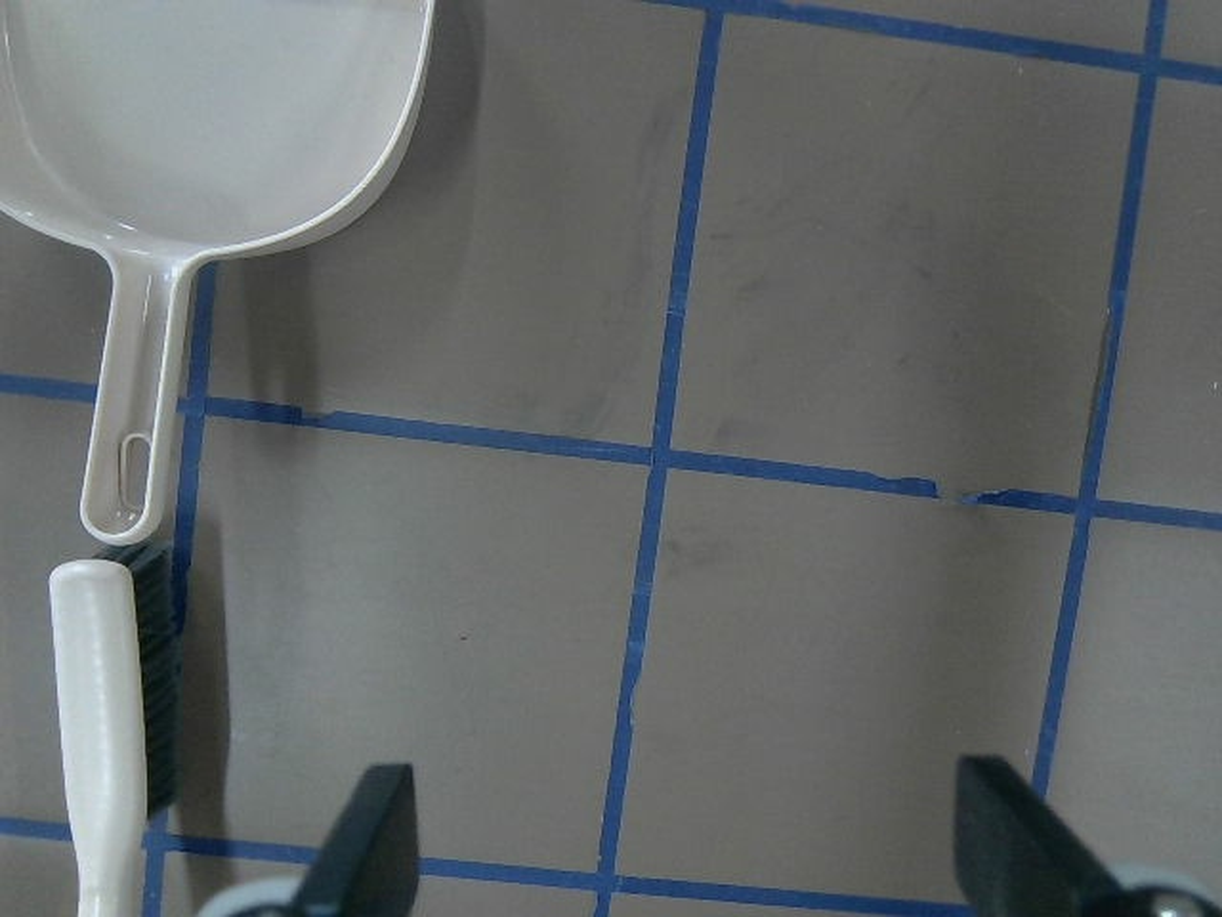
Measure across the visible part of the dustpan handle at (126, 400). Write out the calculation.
True size ≈ 3.5 cm
Endpoints: (98, 397), (174, 406)
Size in pixels = √((174 − 98)² + (406 − 397)²) = 77 px
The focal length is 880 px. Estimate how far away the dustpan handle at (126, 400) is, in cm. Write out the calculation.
Distance = focal length × true size / size in pixels = 880 × 3.5 / 77 = 40.0 cm
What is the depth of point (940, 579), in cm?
48.5
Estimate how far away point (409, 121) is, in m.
0.442
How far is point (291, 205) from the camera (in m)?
0.453
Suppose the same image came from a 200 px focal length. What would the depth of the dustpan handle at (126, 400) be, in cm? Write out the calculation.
Distance = focal length × true size / size in pixels = 200 × 3.5 / 77 = 9.1 cm
